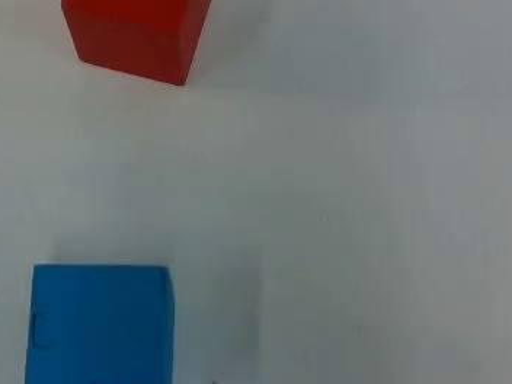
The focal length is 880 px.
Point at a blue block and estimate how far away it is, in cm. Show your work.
Pixel: (101, 320)
Opposite edges: (29, 337), (171, 340)
Apparent size = sqrt((171 - 29)^2 + (340 - 337)^2) = 142 px
Real size ≈ 5.0 cm
Distance from the camera = focal length * real size / apparent size = 880 * 5.0 / 142 = 31.0 cm
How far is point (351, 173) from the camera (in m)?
0.376
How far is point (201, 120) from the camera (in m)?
0.387
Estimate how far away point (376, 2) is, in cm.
39.7
